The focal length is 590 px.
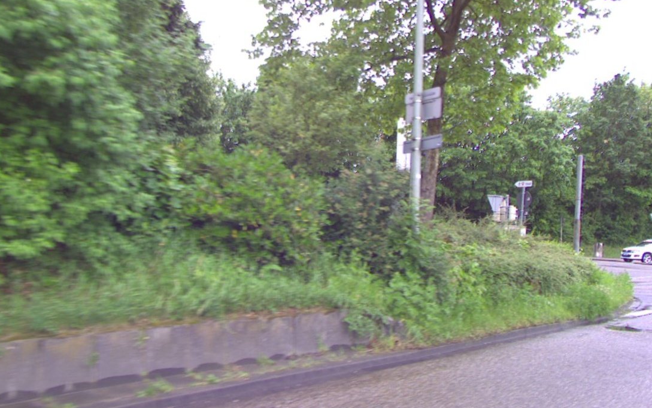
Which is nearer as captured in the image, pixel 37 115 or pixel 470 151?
pixel 37 115

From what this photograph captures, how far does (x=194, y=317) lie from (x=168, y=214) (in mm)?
1640

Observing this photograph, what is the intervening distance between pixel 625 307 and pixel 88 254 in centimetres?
1228

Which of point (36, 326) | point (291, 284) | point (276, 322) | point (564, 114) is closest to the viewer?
point (36, 326)

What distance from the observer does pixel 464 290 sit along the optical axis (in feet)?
32.7

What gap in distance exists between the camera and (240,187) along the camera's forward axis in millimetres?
7436

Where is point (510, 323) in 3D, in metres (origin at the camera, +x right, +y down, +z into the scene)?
(2.93, 1.87, 9.93)

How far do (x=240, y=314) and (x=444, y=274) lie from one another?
13.6 ft

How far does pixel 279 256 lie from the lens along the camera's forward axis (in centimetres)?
795

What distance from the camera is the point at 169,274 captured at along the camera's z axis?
20.8 feet

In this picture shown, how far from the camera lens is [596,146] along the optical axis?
2155 inches

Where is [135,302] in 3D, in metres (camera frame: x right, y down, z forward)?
(-1.90, 0.94, 5.73)

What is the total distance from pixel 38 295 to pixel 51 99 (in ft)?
5.99

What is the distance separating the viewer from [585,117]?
183 ft

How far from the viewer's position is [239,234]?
23.7 feet

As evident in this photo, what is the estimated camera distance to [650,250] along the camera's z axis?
43.3 meters

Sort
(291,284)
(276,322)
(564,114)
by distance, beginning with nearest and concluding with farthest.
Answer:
(276,322) < (291,284) < (564,114)

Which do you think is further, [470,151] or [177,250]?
[470,151]

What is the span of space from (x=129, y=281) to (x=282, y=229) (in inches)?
91.1

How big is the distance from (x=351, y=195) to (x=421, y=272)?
1.58 m

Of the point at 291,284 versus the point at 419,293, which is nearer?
the point at 291,284

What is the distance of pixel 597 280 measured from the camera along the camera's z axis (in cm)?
1517

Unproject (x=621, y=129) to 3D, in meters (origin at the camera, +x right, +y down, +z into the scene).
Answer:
(24.74, -5.95, 54.18)
